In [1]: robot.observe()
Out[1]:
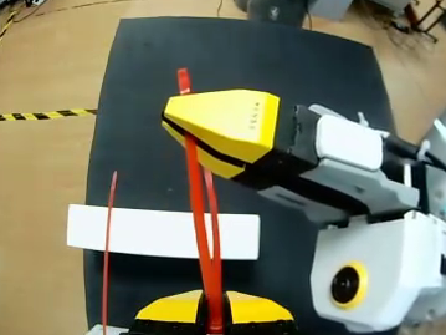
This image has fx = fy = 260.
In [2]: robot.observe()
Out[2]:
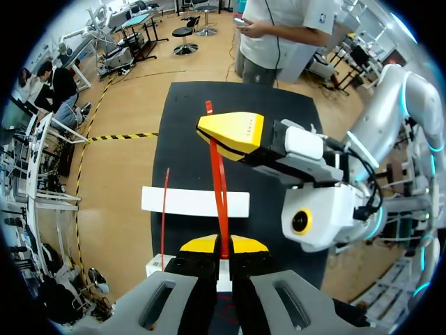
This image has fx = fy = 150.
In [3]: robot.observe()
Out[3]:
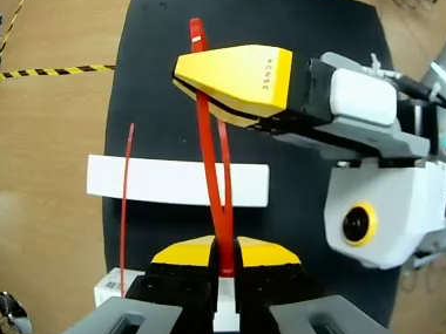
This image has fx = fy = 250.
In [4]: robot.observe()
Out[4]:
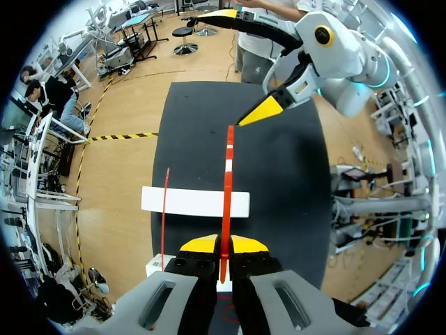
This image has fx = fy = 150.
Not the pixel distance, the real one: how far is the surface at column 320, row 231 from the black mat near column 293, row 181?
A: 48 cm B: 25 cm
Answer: B
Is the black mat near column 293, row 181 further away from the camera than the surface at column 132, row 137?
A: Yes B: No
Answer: B
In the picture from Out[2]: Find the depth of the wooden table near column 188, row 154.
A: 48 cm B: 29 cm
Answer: A
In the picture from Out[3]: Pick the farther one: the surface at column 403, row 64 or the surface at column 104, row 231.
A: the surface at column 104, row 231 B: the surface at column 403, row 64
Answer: B
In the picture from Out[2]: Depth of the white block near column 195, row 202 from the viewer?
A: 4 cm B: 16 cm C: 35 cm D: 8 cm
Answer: C
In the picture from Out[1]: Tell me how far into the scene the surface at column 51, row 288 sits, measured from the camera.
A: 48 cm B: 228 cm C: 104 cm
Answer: C
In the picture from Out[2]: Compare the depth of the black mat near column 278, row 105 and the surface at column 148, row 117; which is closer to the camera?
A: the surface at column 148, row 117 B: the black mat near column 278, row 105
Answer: B
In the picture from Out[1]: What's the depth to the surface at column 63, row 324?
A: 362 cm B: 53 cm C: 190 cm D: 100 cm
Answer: D
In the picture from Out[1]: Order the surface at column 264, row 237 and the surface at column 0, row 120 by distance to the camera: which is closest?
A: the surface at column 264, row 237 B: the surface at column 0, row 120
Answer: A
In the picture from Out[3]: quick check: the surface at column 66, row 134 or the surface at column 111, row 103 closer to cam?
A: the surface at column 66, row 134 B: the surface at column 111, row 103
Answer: B
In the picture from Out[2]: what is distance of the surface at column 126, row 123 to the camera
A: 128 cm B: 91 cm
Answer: A
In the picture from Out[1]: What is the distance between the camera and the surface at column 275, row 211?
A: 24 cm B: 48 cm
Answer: B
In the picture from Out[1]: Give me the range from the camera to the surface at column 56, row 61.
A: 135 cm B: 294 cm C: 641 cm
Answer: A
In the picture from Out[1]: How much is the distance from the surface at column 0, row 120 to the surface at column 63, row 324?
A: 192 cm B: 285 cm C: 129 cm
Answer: C
